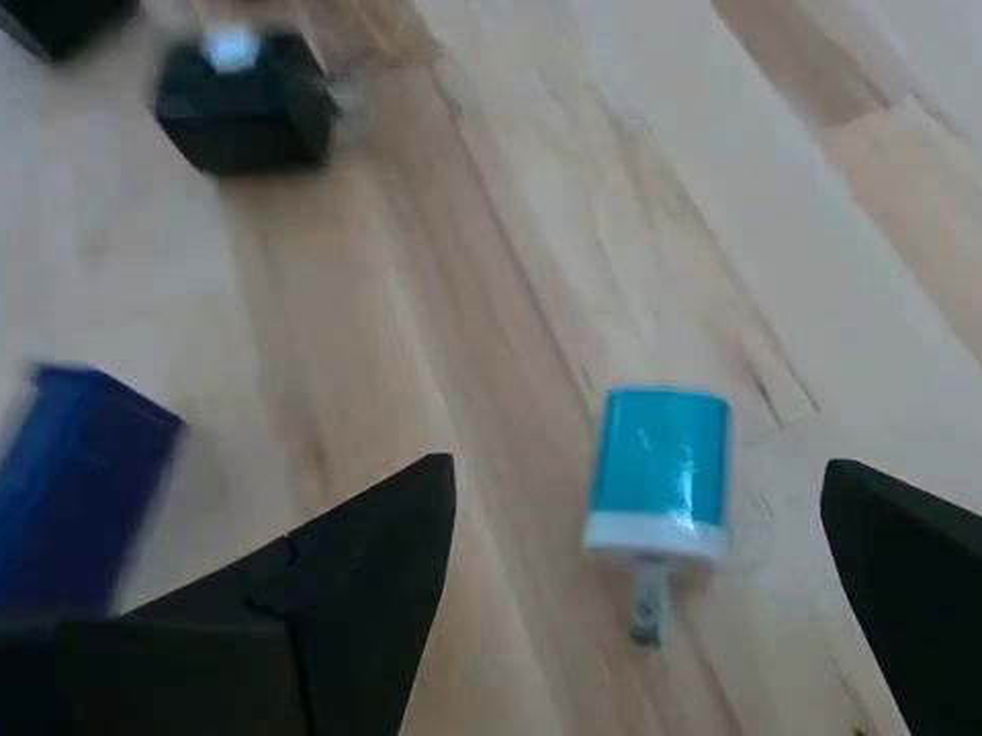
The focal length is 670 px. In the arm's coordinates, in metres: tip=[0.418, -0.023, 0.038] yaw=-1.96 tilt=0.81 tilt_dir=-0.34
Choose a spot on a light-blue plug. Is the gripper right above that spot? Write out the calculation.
Light-blue plug: pixel (665, 454)
Going straight down, the gripper lands at: (640, 518)
Offset right in the image ~ 0.006 m
Offset up in the image ~ 0.012 m
Image right, in the arm's axes = (cos(yaw), sin(yaw)) = (cos(-1.96), sin(-1.96)) = (-0.379, -0.925)
Image up, in the arm's axes = (-sin(yaw), cos(yaw)) = (0.925, -0.379)
Move = offset right * image right + offset up * image up = 0.006 * (-0.379, -0.925) + 0.012 * (0.925, -0.379) = (0.009, -0.010) m
New position = tip + move = (0.418, -0.023) + (0.009, -0.010) = (0.427, -0.033) m
Distance to move = sqrt(0.009**2 + (-0.010)**2) = 0.013 m
Lined up (within 0.02 m)? 0.013 < 0.02, so yes
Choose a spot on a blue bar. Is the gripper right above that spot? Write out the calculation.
Blue bar: pixel (76, 491)
Going straight down, the gripper lands at: (640, 518)
Offset right in the image ~ -0.121 m
Offset up in the image ~ 0.008 m
Image right, in the arm's axes = (cos(yaw), sin(yaw)) = (cos(-1.96), sin(-1.96)) = (-0.379, -0.925)
Image up, in the arm's axes = (-sin(yaw), cos(yaw)) = (0.925, -0.379)
Move = offset right * image right + offset up * image up = -0.121 * (-0.379, -0.925) + 0.008 * (0.925, -0.379) = (0.053, 0.109) m
New position = tip + move = (0.418, -0.023) + (0.053, 0.109) = (0.471, 0.086) m
Distance to move = sqrt(0.053**2 + 0.109**2) = 0.121 m
Lined up (within 0.02 m)? 0.121 >= 0.02, so no
